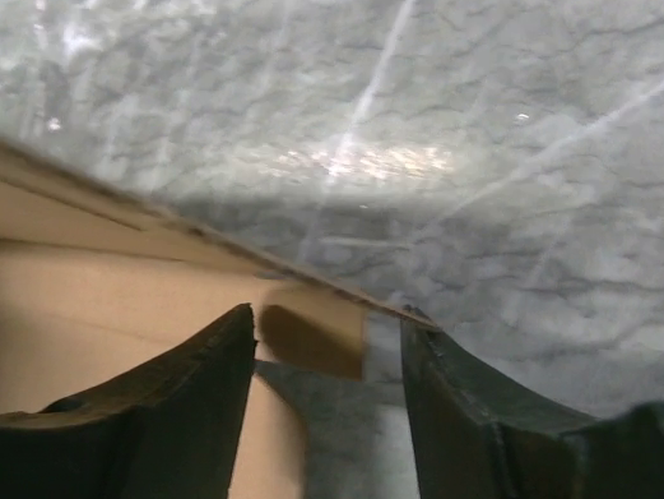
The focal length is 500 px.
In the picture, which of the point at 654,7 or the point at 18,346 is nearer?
the point at 654,7

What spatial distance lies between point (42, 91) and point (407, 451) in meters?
0.22

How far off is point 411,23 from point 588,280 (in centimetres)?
9.8

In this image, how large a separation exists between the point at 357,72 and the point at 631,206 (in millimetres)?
95

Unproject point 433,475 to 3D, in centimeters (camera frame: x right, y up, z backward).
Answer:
(1.9, -4.2, -9.2)

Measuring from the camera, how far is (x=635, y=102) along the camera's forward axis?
0.452 feet

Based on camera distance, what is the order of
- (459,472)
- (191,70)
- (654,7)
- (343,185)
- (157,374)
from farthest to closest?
(191,70), (343,185), (654,7), (157,374), (459,472)

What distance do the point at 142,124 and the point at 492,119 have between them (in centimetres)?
14.1

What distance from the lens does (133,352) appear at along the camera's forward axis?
8.18 inches

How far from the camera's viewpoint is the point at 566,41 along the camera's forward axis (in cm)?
14.4

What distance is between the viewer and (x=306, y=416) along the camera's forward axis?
0.18 meters

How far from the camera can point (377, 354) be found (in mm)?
172

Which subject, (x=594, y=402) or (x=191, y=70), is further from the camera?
(x=191, y=70)

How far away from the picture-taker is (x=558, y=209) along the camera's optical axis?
14.7 cm

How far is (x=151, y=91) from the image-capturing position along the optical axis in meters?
0.21

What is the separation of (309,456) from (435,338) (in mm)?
97

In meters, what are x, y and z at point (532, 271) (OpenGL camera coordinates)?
(0.061, -0.007, -0.151)

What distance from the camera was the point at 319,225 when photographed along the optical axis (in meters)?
0.18

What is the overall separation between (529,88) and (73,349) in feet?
0.69

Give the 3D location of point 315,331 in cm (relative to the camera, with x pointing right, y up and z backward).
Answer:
(-0.6, -2.9, -17.8)

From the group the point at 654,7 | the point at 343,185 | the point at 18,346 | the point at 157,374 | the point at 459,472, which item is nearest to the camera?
the point at 459,472

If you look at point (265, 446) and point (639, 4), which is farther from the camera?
point (265, 446)

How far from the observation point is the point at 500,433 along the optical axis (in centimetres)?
5.8
